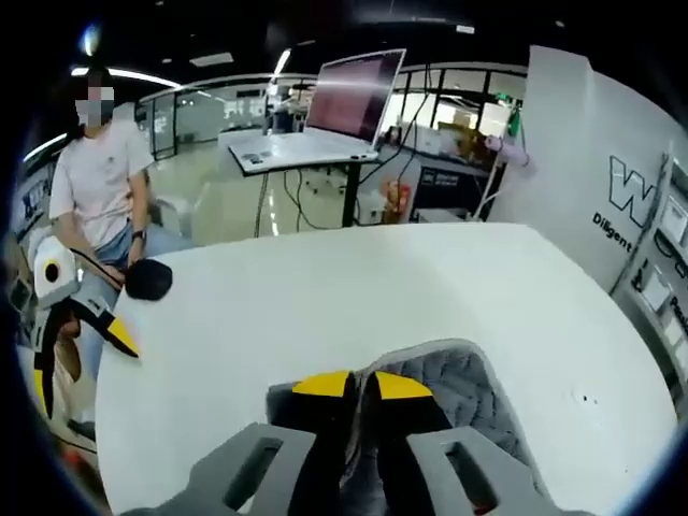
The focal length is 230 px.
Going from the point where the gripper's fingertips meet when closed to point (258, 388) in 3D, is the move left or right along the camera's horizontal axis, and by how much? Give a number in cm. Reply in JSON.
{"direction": "left", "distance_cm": 9.8}

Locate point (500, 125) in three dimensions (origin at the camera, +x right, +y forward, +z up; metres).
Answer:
(2.025, 2.247, 2.022)

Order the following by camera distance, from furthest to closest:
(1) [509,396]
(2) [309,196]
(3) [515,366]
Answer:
(2) [309,196] → (3) [515,366] → (1) [509,396]

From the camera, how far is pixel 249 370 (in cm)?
18.1

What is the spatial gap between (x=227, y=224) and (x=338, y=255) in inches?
80.43

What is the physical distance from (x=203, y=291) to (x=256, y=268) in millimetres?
82

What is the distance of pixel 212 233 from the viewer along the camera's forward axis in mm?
1798

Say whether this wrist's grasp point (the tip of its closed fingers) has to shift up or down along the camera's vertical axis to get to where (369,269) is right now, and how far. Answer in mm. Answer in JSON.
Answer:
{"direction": "up", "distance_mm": 54}

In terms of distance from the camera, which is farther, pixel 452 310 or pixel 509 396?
pixel 452 310

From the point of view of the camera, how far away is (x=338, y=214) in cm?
229.4

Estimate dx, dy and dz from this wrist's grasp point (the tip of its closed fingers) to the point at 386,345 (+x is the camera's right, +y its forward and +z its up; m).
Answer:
(0.020, 0.100, -0.025)

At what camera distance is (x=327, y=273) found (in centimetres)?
30.6

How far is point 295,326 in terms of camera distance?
0.231 meters

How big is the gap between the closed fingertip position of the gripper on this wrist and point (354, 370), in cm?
8.4

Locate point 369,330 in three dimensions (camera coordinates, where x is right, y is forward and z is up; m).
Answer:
(0.014, 0.241, -0.067)

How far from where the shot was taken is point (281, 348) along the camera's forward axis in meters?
0.206

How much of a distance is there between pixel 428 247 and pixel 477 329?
18.9 centimetres

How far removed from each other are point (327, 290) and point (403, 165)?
192.3 centimetres

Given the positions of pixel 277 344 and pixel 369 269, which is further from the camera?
pixel 369 269

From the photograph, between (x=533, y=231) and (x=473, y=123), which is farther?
(x=473, y=123)

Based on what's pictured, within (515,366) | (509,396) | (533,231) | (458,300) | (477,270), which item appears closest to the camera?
(509,396)

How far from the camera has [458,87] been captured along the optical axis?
8.612 feet

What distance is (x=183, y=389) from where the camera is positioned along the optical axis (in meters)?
0.144

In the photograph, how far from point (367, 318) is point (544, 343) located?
0.278 meters

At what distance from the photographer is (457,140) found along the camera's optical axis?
1940mm

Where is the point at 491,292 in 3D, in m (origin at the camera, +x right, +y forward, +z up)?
(0.221, 0.323, -0.040)

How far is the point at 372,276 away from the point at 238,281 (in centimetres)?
18.3
